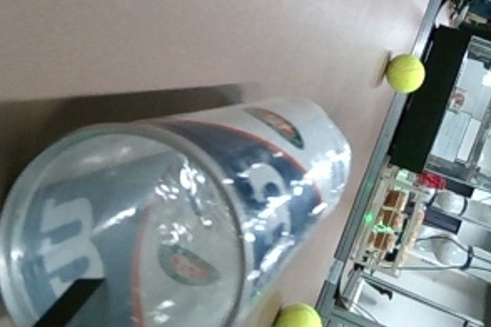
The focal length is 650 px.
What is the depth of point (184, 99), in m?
0.292
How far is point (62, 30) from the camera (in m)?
0.185
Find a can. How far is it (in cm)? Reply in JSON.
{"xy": [187, 211], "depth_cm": 20.5}
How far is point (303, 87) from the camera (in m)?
0.526
